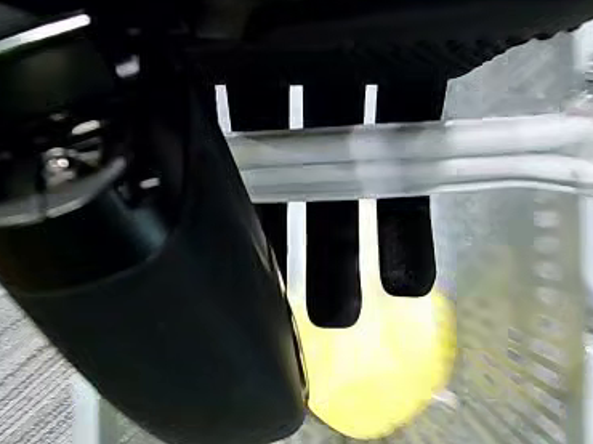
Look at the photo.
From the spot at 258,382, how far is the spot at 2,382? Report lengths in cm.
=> 66.0cm
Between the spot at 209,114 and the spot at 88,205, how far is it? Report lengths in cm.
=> 2.3cm
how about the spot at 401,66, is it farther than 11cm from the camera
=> nope
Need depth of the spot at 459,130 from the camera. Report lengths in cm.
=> 11.9cm
